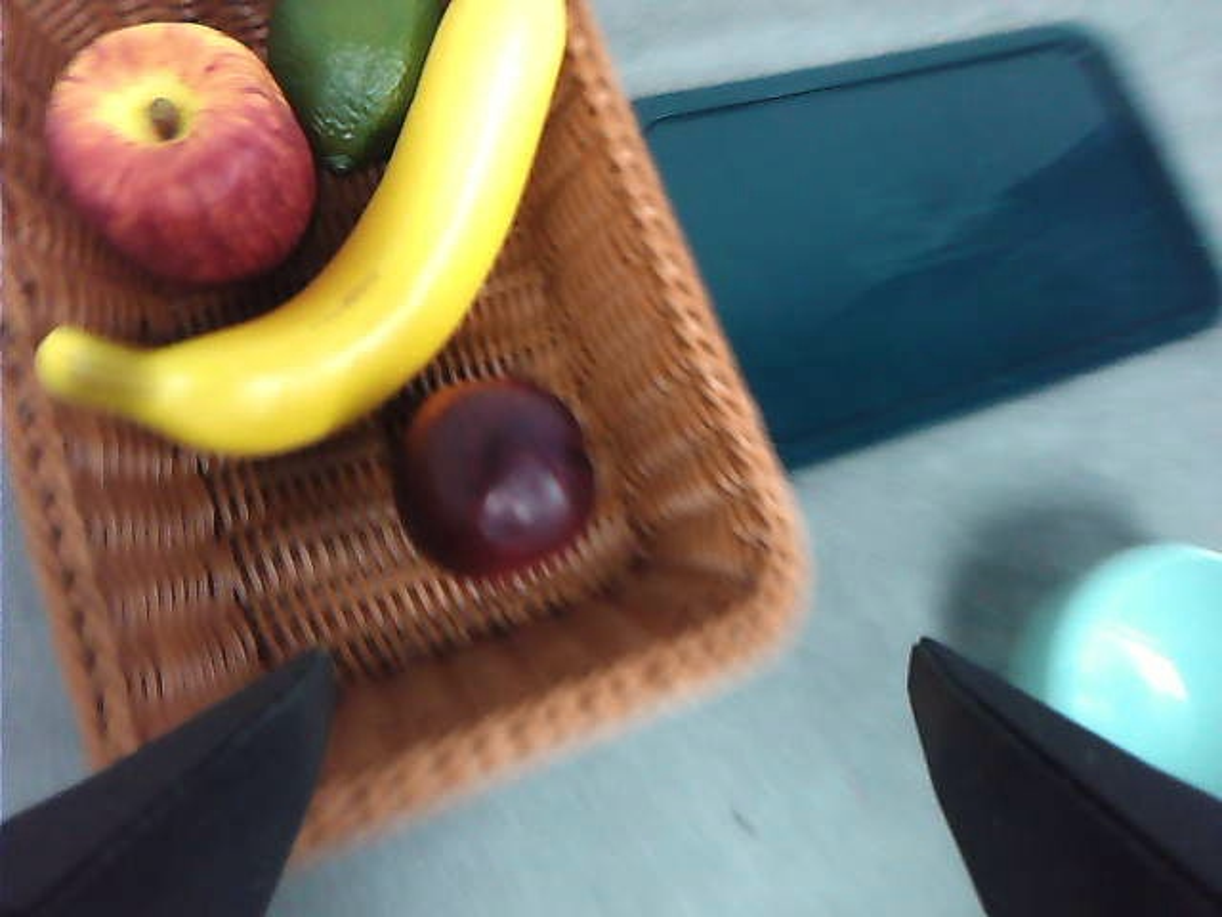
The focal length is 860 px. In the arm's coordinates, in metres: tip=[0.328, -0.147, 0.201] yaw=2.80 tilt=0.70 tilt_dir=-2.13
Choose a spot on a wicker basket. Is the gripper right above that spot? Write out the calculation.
Wicker basket: at (193, 568)
Spot straight below the gripper: (550, 704)
Error right in the picture ≈ -0.103 m
Error up in the picture ≈ 0.040 m
Picture right, in the arm's axes = (cos(yaw), sin(yaw)) = (cos(2.80), sin(2.80)) = (-0.942, 0.335)
Picture up, in the arm's axes = (-sin(yaw), cos(yaw)) = (-0.335, -0.942)
Move = error right × picture right + error up × picture up = -0.103 × (-0.942, 0.335) + 0.040 × (-0.335, -0.942) = (0.084, -0.072) m
New position = tip + move = (0.328, -0.147) + (0.084, -0.072) = (0.412, -0.219) m
Length of the move = √(0.084² + (-0.072)²) = 0.111 m
Lined up (within 0.02 m)? 0.111 ≥ 0.02, so no
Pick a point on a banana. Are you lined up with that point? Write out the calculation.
Banana: at (270, 383)
Spot straight below the gripper: (550, 704)
Error right in the picture ≈ -0.082 m
Error up in the picture ≈ 0.087 m
Picture right, in the arm's axes = (cos(yaw), sin(yaw)) = (cos(2.80), sin(2.80)) = (-0.942, 0.335)
Picture up, in the arm's axes = (-sin(yaw), cos(yaw)) = (-0.335, -0.942)
Move = error right × picture right + error up × picture up = -0.082 × (-0.942, 0.335) + 0.087 × (-0.335, -0.942) = (0.048, -0.109) m
New position = tip + move = (0.328, -0.147) + (0.048, -0.109) = (0.376, -0.256) m
Length of the move = √(0.048² + (-0.109)²) = 0.119 m
Lined up (within 0.02 m)? 0.119 ≥ 0.02, so no
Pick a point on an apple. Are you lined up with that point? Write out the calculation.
Apple: at (180, 151)
Spot straight below the gripper: (550, 704)
Error right in the picture ≈ -0.106 m
Error up in the picture ≈ 0.143 m
Picture right, in the arm's axes = (cos(yaw), sin(yaw)) = (cos(2.80), sin(2.80)) = (-0.942, 0.335)
Picture up, in the arm's axes = (-sin(yaw), cos(yaw)) = (-0.335, -0.942)
Move = error right × picture right + error up × picture up = -0.106 × (-0.942, 0.335) + 0.143 × (-0.335, -0.942) = (0.052, -0.170) m
New position = tip + move = (0.328, -0.147) + (0.052, -0.170) = (0.380, -0.317) m
Length of the move = √(0.052² + (-0.170)²) = 0.178 m
Lined up (within 0.02 m)? 0.178 ≥ 0.02, so no
